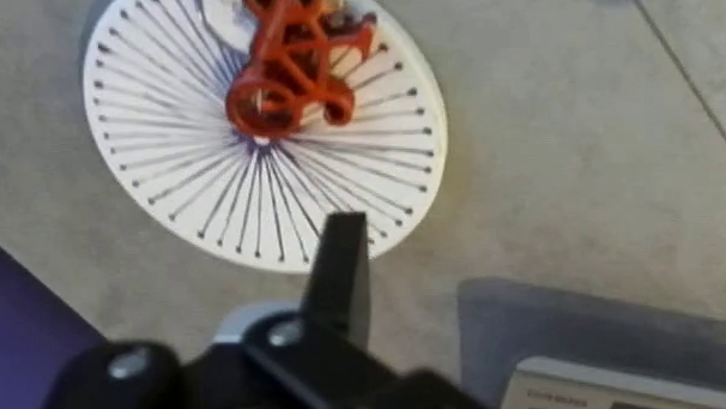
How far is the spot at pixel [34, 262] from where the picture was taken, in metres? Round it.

0.31 metres

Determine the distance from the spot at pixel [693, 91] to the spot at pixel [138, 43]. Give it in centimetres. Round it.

15 centimetres

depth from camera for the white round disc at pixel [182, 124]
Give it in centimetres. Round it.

25 centimetres

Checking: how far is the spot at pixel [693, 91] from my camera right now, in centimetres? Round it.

22 centimetres

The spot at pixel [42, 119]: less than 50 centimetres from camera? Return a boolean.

true

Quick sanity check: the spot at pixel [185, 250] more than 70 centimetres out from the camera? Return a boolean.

false

